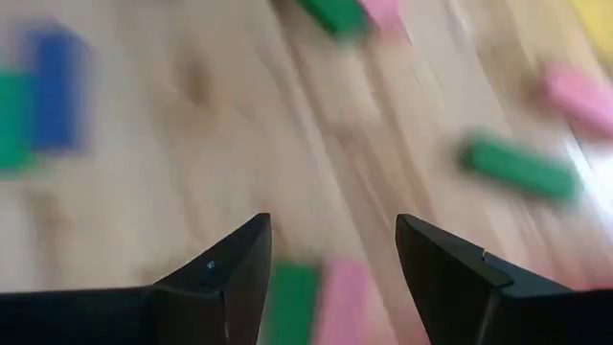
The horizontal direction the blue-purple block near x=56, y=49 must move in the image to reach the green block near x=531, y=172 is right.
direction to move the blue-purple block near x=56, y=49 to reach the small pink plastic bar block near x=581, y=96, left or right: right
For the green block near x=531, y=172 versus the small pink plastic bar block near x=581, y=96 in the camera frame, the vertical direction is down.
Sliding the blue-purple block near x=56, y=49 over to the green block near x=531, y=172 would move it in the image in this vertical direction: down.
